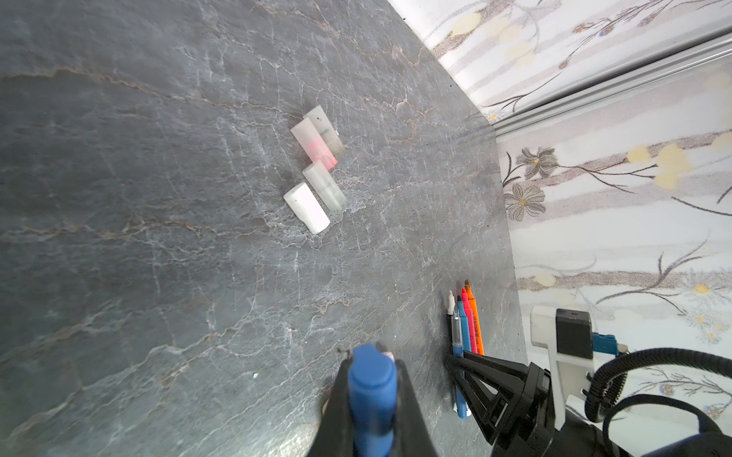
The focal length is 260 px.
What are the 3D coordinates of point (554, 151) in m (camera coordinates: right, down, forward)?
(0.481, -0.185, 0.674)

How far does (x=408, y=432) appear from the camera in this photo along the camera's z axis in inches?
2.47

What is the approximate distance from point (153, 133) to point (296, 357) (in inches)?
5.29

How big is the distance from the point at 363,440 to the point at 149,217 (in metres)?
0.121

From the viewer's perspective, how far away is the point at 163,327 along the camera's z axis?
112 millimetres

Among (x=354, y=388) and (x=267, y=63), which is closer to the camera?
(x=354, y=388)

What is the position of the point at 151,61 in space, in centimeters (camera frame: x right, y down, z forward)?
(-10.5, -7.4, 12.2)

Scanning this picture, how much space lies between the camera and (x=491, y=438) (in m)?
0.240

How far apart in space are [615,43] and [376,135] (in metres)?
0.597

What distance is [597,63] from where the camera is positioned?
0.554m

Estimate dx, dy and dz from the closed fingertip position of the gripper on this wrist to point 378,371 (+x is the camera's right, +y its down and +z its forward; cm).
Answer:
(0.2, -1.4, -2.6)

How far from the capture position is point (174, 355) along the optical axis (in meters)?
0.113

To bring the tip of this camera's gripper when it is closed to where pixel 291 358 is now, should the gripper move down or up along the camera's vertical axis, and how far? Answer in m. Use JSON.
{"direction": "down", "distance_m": 0.025}

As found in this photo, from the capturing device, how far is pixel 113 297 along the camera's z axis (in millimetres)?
102

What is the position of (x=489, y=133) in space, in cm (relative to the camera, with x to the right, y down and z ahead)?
(28.7, -21.2, 62.6)

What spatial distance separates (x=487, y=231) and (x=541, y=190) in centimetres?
31.5

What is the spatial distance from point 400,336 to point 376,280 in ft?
0.196

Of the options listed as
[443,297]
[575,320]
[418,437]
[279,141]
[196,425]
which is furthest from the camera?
[443,297]

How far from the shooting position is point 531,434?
21.7 cm

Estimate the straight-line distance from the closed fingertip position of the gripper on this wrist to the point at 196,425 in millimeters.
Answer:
89

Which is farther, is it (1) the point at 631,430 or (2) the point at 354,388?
(1) the point at 631,430

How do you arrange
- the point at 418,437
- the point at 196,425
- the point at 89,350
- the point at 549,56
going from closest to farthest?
the point at 418,437
the point at 89,350
the point at 196,425
the point at 549,56

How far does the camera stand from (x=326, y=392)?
0.171 meters

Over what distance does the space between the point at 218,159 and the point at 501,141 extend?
0.802 meters

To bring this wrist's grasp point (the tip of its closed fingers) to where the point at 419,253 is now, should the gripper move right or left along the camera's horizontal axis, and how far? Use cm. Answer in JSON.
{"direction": "right", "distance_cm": 5.4}

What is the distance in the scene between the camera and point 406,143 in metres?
0.306

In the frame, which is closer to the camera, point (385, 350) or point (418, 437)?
point (418, 437)
